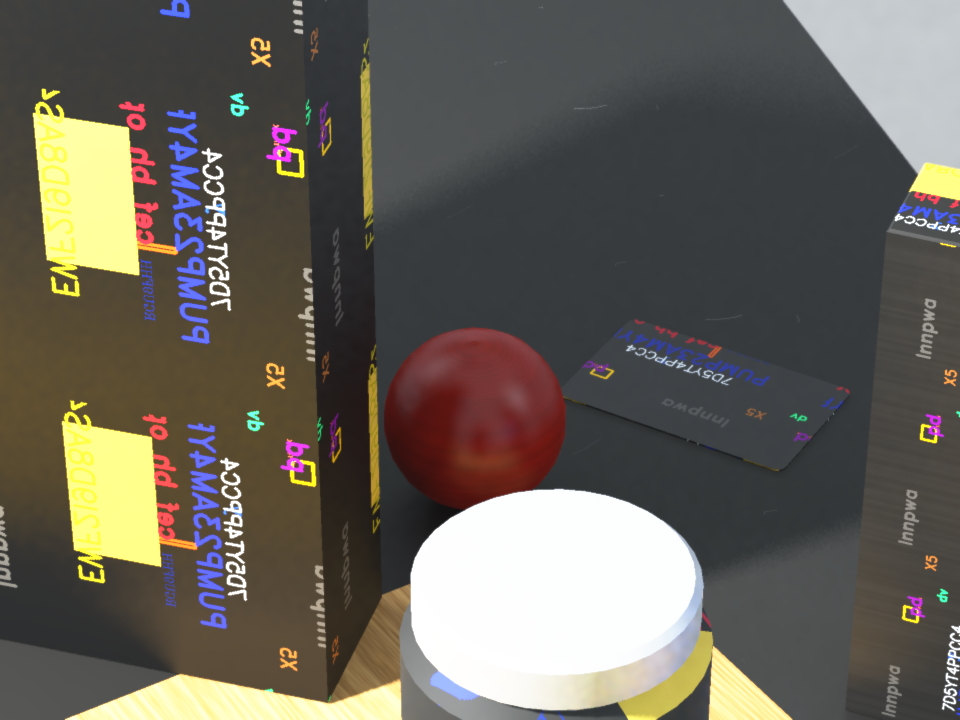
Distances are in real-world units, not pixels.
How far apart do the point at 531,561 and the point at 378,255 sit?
1.267 feet

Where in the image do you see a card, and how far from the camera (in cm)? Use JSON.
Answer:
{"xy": [706, 394], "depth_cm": 106.9}

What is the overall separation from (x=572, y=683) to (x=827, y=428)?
1.093 feet

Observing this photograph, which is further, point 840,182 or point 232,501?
point 840,182

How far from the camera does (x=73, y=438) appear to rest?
908 mm

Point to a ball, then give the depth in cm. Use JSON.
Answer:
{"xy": [474, 417], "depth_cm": 97.9}

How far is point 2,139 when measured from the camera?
2.806ft

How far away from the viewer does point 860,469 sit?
103.5 centimetres

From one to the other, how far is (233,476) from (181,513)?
24 mm

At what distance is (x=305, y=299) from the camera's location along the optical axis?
0.86 meters

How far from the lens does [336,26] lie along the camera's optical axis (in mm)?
835

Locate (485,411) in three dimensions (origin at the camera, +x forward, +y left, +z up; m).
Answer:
(0.980, -0.002, -0.016)

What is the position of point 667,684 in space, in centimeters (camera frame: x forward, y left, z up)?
(75.6, -4.5, -7.8)

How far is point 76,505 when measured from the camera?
923 millimetres

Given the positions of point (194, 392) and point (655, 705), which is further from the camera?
point (194, 392)

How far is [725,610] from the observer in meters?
0.97

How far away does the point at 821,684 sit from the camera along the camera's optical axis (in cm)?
94.6

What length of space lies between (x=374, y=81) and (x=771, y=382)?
0.25 meters

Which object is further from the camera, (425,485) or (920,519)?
(425,485)
